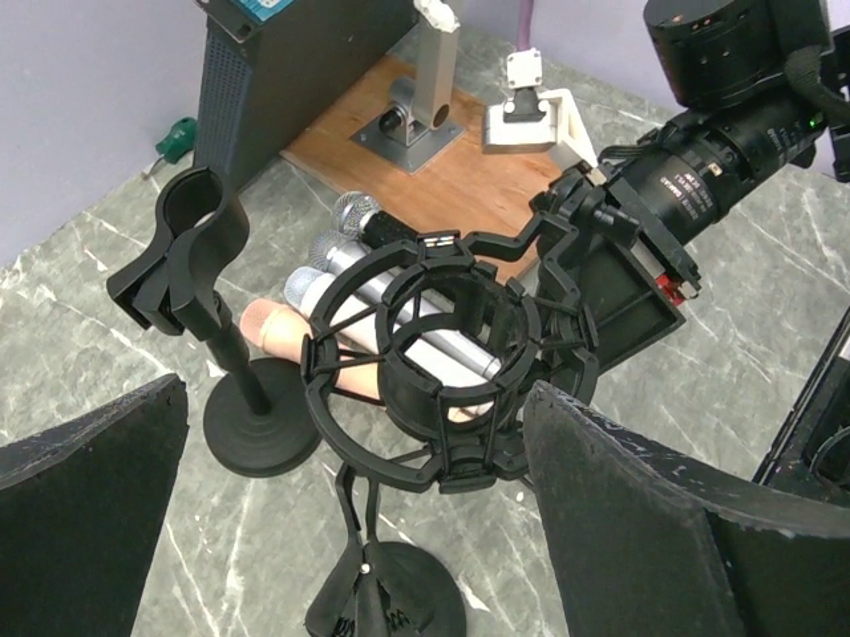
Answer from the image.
> Align with the clip stand at column 260, row 431: left or right? Tell me briefly.
Left for the clip stand at column 260, row 431.
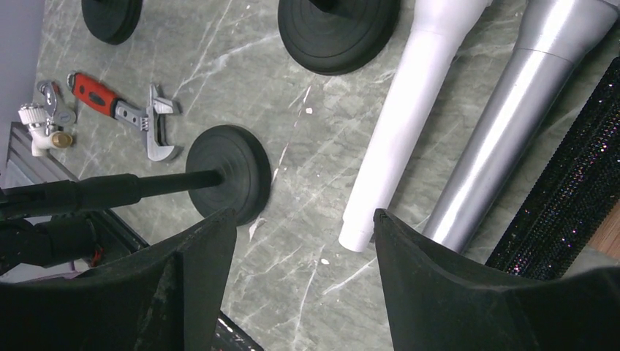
> Align with the white shaft at column 446, row 17: left or right? Tell me briefly.
Right for the white shaft at column 446, row 17.
